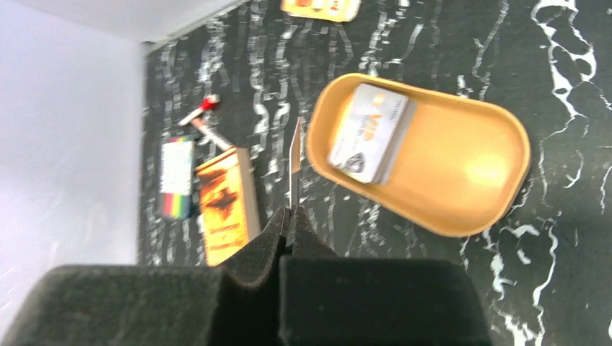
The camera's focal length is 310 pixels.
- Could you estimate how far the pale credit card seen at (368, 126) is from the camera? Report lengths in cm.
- Roughly 30.2 cm
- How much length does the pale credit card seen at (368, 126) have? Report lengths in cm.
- Roughly 8.8 cm
